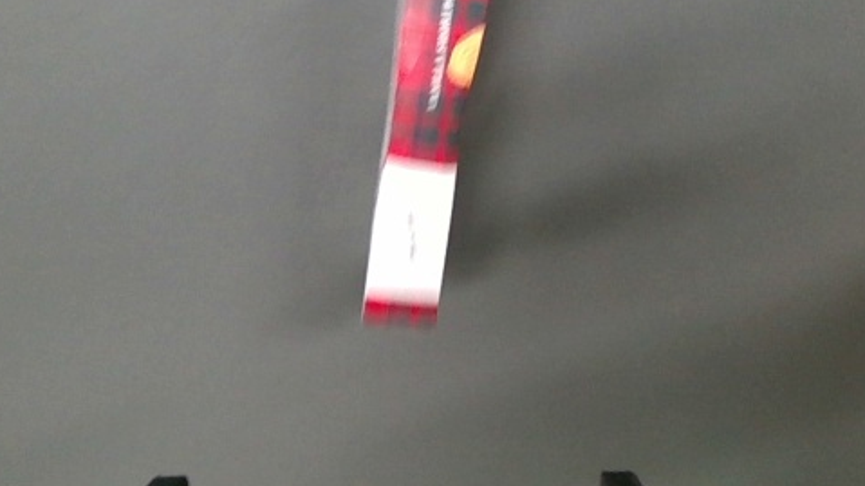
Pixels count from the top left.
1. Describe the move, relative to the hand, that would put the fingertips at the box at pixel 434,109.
0.9cm to the right, 9.2cm up and 20.0cm forward, gripper frame.
